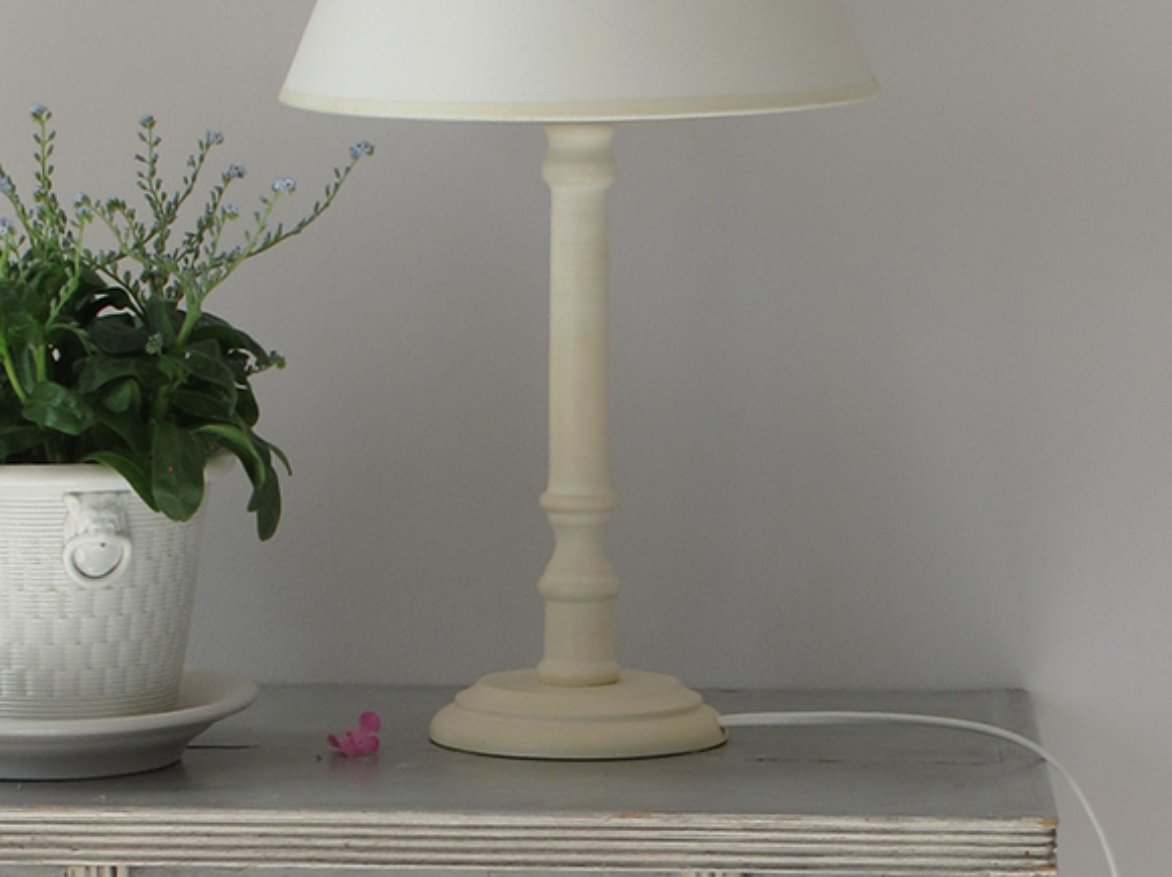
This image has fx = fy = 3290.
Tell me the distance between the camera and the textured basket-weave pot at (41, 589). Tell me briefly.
1.3 m, roughly.

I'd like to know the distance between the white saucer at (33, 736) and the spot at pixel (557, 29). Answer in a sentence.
It's about 0.3 m.

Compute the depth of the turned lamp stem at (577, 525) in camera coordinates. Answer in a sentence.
It's 1.3 m away.

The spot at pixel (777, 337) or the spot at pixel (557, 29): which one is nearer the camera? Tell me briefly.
Closer: the spot at pixel (557, 29)

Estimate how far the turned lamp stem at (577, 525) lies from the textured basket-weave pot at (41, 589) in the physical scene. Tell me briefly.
0.2 m or so.

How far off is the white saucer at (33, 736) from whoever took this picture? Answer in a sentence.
That's 1.3 m.

